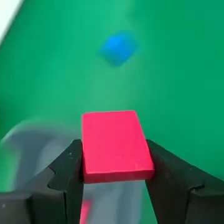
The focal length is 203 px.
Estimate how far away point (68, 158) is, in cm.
7.7
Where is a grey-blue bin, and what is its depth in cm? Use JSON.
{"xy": [36, 146], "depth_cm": 26.9}
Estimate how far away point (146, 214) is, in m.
0.25
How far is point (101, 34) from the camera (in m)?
0.30
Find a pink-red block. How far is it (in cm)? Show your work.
Pixel: (118, 146)
Endpoints: (82, 148), (147, 144)
Apparent size = sqrt((147 - 82)^2 + (148 - 144)^2) = 65 px
Physical size: about 2.9 cm
Distance from the camera = focal length * physical size / apparent size = 203 * 2.9 / 65 = 9.1 cm
